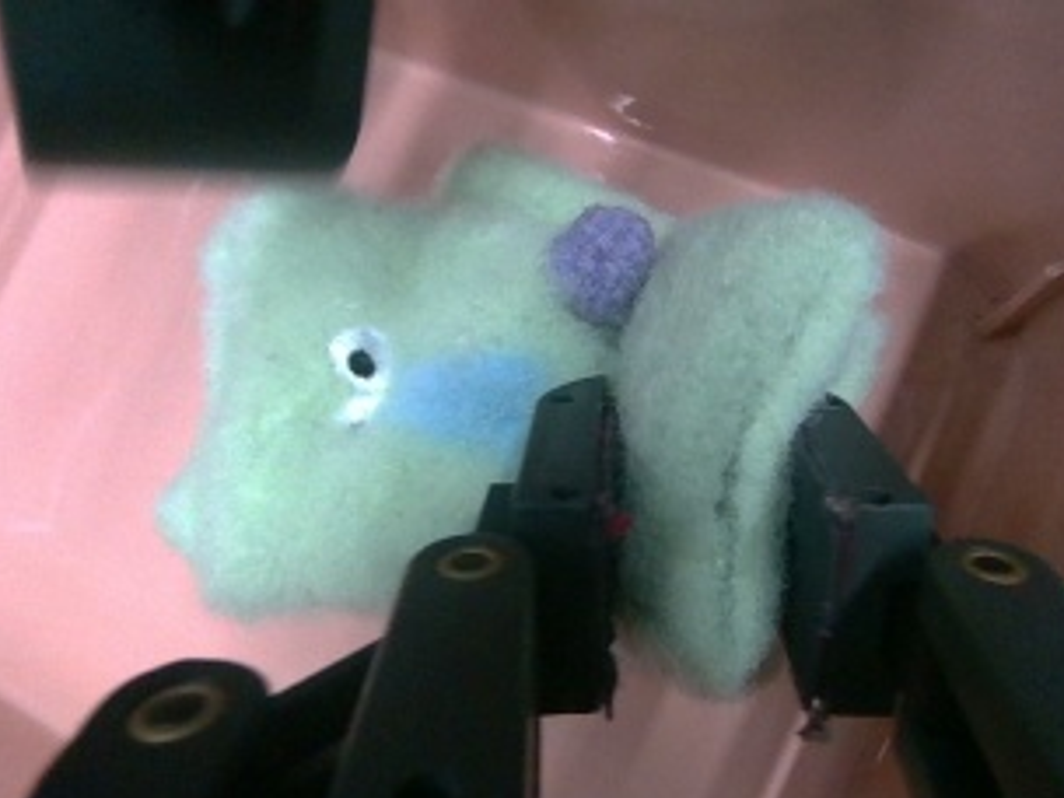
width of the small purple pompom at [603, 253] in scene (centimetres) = 1.2
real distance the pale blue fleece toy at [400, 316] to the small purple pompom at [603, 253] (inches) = 1.1
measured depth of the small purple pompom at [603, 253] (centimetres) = 9.2
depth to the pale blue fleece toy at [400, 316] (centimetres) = 10.0
